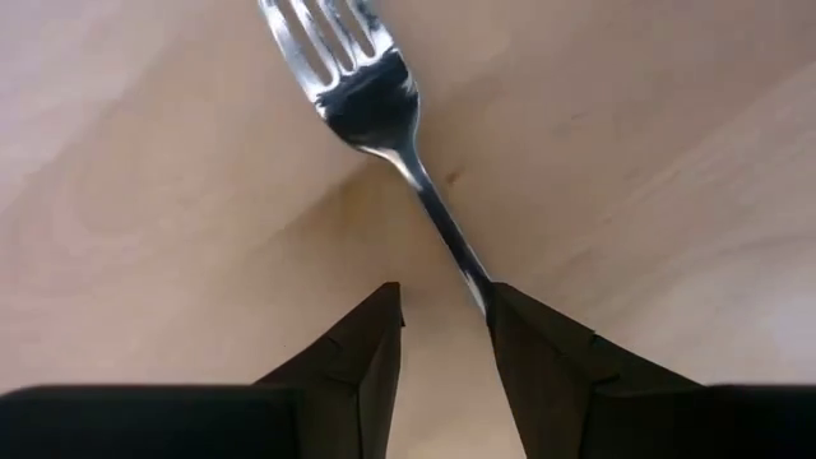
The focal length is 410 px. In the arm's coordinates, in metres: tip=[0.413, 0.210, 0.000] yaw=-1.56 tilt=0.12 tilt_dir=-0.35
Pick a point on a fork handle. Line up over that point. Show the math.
Fork handle: at (439, 223)
Spot straight below the gripper: (449, 305)
Gap right in the image ≈ -0.004 m
Gap up in the image ≈ 0.022 m
Image right, in the arm's axes = (cos(yaw), sin(yaw)) = (cos(-1.56), sin(-1.56)) = (0.011, -1.000)
Image up, in the arm's axes = (-sin(yaw), cos(yaw)) = (1.000, 0.011)
Move = gap right × image right + gap up × image up = -0.004 × (0.011, -1.000) + 0.022 × (1.000, 0.011) = (0.022, 0.004) m
Target = tip + move = (0.413, 0.210) + (0.022, 0.004) = (0.435, 0.214) m
Distance to move = √(0.022² + 0.004²) = 0.022 m
Lined up already (within 0.02 m)? 0.022 ≥ 0.02, so no
